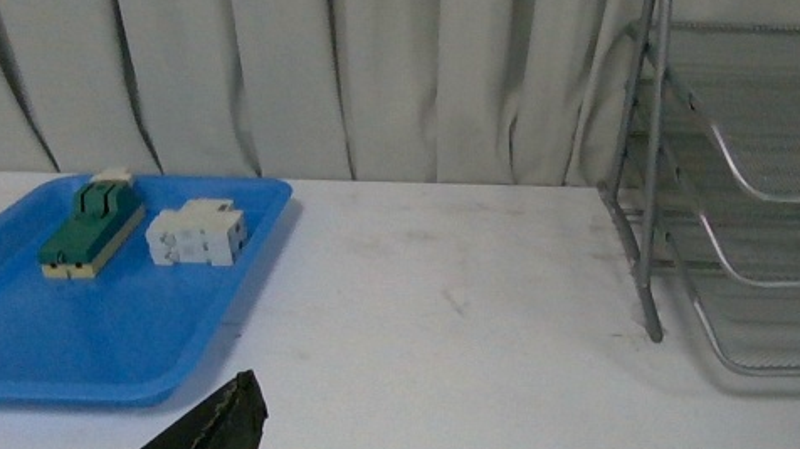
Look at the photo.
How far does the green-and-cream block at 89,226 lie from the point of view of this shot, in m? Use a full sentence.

In this image, the depth of the green-and-cream block at 89,226 is roughly 0.616 meters.

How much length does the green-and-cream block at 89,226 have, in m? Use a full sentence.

The maximum extent of the green-and-cream block at 89,226 is roughly 0.121 meters.

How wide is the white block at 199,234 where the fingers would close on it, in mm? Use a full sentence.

The white block at 199,234 is roughly 87 millimeters across.

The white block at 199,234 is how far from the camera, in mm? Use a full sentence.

The white block at 199,234 sits 601 millimeters from the camera.

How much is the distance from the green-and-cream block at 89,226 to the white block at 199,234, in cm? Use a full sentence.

The white block at 199,234 lies at a distance from the green-and-cream block at 89,226 of about 10.9 centimeters.

